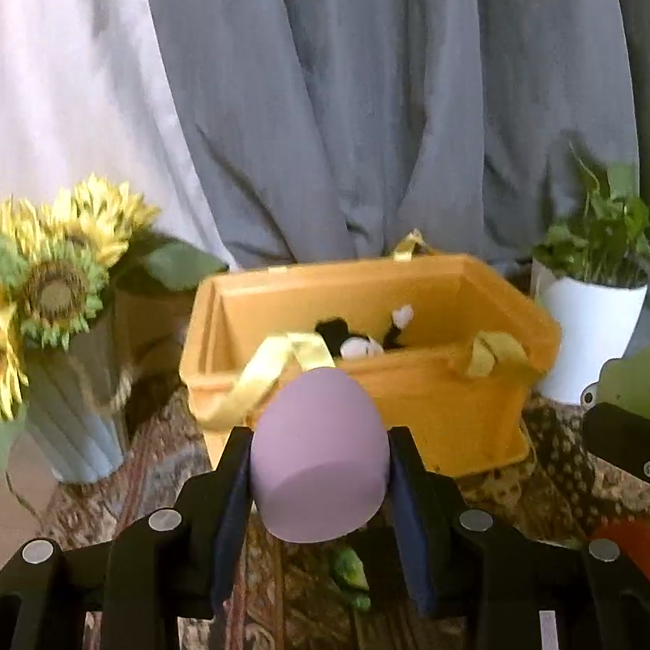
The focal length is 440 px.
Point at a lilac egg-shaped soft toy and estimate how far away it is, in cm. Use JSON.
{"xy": [318, 455], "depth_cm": 9.9}
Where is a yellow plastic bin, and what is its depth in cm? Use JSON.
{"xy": [464, 427], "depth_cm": 34.3}
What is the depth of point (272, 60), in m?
0.351
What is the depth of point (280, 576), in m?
0.289
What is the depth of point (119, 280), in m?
0.409
